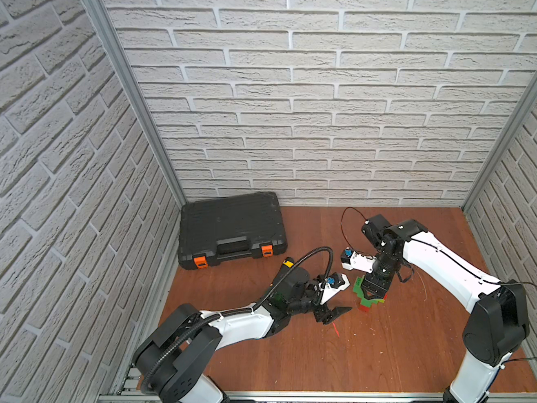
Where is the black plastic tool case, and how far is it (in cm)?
(216, 232), 104.6 cm
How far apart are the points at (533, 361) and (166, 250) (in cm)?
129.8
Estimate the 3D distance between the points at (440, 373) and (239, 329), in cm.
60.5
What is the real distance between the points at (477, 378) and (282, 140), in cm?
88.2
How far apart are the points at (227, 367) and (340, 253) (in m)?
0.455
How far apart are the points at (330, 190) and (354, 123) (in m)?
0.301
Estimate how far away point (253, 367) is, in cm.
83.7
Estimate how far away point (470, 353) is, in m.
0.532
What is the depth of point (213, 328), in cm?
47.9
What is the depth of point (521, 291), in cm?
48.5
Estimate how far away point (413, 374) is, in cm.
82.8
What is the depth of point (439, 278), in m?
0.564
